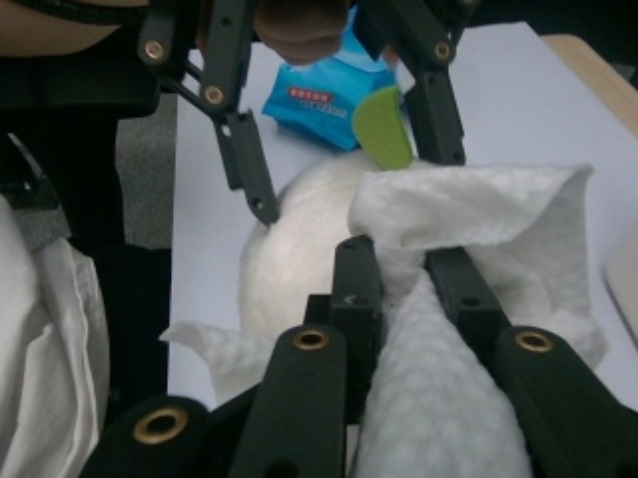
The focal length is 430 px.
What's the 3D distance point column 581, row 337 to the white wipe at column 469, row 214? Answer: about 5.4 cm
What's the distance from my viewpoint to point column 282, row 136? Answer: about 47.1 cm
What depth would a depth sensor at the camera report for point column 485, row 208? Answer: about 10.5 cm
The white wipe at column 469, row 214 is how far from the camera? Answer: about 10.7 cm
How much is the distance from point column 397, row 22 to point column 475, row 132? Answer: about 35.8 cm
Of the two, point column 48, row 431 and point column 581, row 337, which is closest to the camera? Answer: point column 581, row 337
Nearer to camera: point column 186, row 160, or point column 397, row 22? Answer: point column 397, row 22
